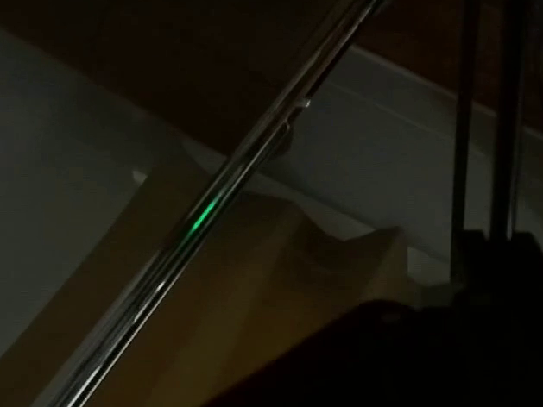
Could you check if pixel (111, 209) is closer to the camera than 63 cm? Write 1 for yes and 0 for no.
0
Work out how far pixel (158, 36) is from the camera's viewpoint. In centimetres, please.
120.1 cm
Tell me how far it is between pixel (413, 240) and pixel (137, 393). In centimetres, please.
67.6 cm
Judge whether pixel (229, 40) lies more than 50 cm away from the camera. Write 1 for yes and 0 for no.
1
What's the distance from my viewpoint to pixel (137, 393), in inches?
44.3 in
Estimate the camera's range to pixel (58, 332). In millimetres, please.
1074 mm
